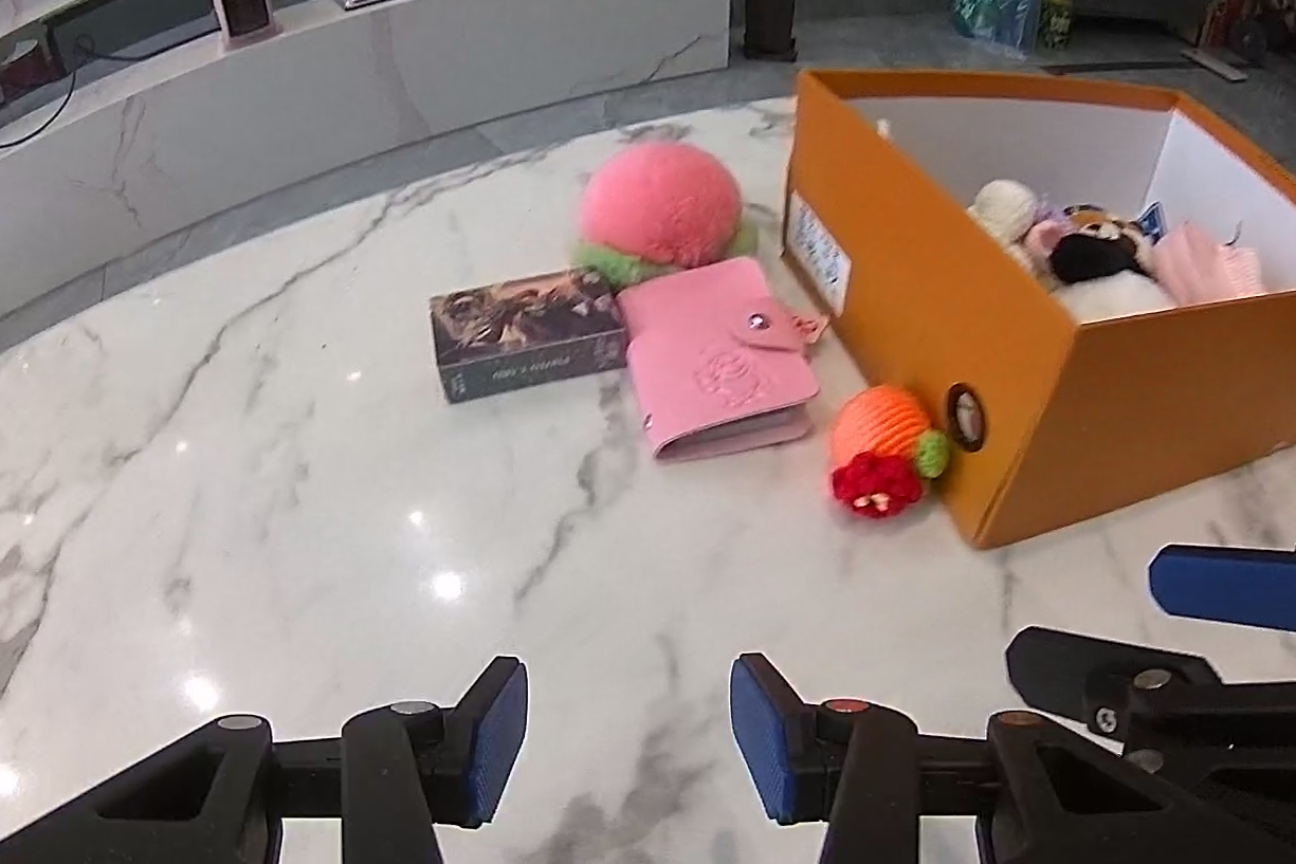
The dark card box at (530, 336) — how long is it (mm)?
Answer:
I'd put the dark card box at (530, 336) at 89 millimetres.
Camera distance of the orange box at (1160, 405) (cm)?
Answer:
Roughly 25.7 centimetres.
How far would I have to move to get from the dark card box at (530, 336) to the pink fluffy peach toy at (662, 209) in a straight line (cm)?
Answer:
About 9.0 centimetres.
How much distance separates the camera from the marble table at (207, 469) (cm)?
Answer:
Somewhere near 34.1 centimetres.
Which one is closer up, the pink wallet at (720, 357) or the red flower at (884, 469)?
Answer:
The nearer one is the red flower.
